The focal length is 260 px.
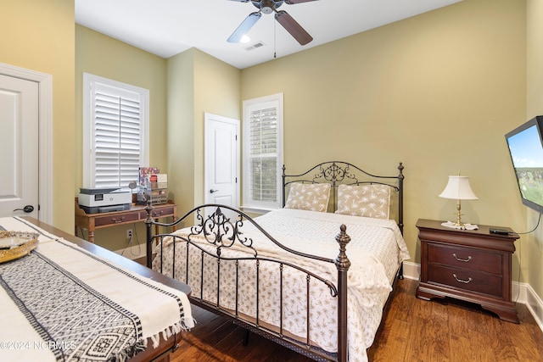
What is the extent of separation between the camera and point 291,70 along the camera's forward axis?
3990mm

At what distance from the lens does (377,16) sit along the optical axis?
303 cm

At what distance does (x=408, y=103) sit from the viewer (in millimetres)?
3061

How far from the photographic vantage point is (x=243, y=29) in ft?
8.05

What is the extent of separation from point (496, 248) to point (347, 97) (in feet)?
7.61

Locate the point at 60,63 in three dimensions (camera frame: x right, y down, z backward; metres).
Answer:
(-2.05, -1.15, -2.51)

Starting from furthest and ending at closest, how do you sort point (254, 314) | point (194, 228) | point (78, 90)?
point (78, 90) → point (194, 228) → point (254, 314)

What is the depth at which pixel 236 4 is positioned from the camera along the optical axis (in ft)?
9.11

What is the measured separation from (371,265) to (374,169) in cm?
197

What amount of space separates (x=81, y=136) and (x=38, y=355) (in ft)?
11.1

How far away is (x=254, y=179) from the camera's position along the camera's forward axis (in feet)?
14.6

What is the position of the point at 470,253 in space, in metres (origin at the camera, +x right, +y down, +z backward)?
(1.82, 0.67, -2.36)

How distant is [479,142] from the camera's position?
269cm

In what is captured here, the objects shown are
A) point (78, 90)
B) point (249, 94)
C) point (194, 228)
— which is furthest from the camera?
point (249, 94)

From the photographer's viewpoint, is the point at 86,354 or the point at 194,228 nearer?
the point at 86,354

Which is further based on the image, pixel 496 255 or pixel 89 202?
pixel 89 202

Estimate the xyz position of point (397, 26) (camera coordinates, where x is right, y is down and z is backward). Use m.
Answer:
(1.53, -1.88, -3.13)

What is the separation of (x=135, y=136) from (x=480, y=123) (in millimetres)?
4266

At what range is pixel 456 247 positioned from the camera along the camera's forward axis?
7.94ft

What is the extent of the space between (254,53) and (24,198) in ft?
10.9

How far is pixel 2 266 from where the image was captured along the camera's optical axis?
0.96 meters

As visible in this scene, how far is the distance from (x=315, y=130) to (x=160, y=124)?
239 centimetres

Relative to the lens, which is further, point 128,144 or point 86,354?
point 128,144
